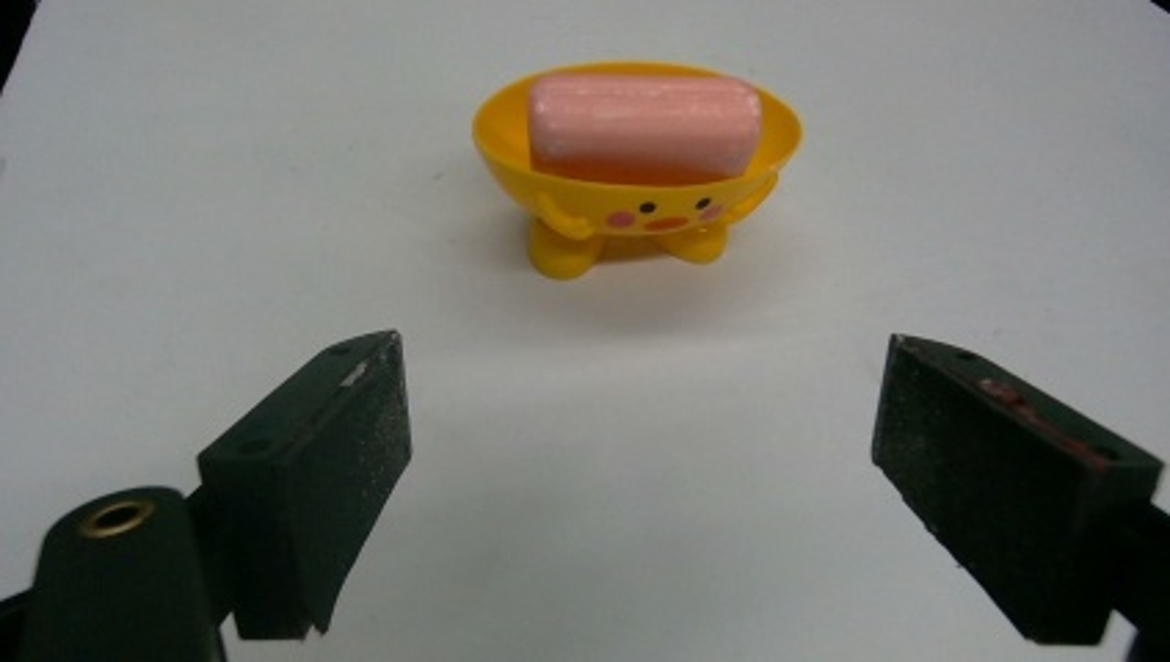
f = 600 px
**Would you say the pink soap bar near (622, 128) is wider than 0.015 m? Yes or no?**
yes

